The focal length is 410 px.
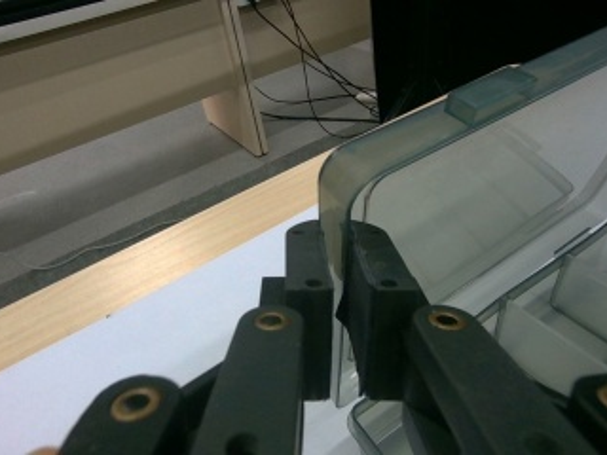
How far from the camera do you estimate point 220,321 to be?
272 millimetres

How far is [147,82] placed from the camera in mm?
1388

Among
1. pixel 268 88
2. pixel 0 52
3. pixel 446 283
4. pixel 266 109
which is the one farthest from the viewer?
pixel 268 88

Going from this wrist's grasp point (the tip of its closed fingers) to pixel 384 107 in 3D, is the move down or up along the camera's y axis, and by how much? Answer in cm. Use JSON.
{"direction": "up", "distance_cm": 42.6}

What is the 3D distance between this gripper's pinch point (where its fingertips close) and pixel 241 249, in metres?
0.22

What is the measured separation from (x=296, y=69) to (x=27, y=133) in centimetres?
161.1

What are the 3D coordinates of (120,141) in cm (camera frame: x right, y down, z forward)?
(-94.3, -44.5, 210.3)

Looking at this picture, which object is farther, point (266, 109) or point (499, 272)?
point (266, 109)

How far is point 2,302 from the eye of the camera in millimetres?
1262

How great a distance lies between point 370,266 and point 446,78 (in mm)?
1376

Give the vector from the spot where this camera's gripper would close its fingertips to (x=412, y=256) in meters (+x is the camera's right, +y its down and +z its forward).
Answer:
(0.039, 0.005, 0.066)

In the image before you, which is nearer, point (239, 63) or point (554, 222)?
point (554, 222)

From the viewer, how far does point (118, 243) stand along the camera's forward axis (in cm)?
142.2

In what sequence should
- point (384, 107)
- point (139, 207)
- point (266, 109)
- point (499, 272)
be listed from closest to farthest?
point (499, 272) → point (384, 107) → point (139, 207) → point (266, 109)

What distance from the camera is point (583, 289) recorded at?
0.22 metres

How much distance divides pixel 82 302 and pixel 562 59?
351 mm

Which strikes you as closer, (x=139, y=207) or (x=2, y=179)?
(x=139, y=207)

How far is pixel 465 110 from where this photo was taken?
97 mm

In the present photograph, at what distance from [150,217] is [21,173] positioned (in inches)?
36.20

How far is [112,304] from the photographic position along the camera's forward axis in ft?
1.07

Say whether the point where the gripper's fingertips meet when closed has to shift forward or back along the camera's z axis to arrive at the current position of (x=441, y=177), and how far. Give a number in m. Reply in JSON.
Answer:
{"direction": "forward", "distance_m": 0.039}

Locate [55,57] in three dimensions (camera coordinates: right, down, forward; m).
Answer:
(-0.734, -0.503, 1.202)

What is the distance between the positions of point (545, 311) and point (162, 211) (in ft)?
4.84

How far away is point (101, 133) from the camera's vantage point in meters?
1.39

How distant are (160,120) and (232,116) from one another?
66.0cm

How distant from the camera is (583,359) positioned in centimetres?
17.6

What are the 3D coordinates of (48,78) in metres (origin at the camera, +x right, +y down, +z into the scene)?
(-0.766, -0.447, 1.218)
